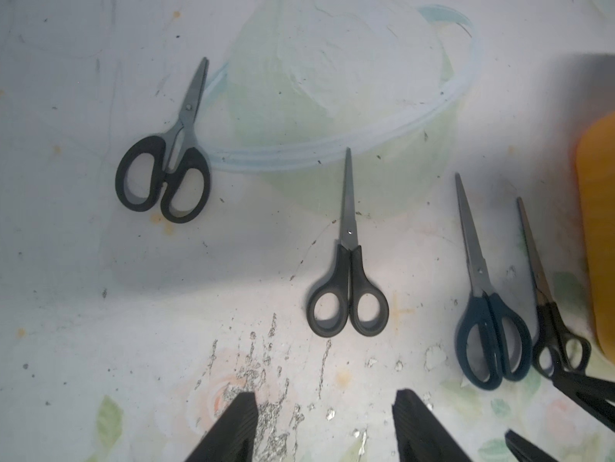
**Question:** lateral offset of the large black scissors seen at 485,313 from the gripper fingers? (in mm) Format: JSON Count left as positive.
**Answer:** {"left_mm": -137}

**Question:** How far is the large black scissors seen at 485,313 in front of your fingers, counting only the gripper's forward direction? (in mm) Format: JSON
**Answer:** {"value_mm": 110}

